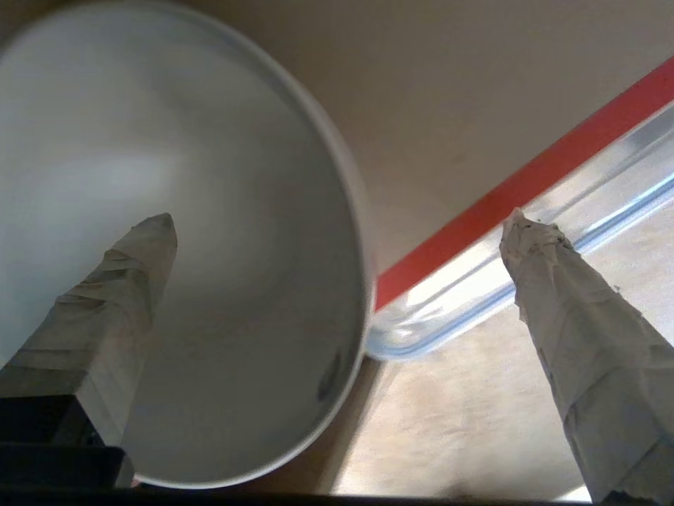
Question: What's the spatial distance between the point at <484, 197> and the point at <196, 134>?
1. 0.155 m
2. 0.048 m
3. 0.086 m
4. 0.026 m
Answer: 3. 0.086 m

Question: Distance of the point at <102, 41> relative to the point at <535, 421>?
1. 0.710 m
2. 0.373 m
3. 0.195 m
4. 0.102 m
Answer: 1. 0.710 m

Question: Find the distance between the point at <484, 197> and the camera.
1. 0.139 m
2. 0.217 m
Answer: 1. 0.139 m

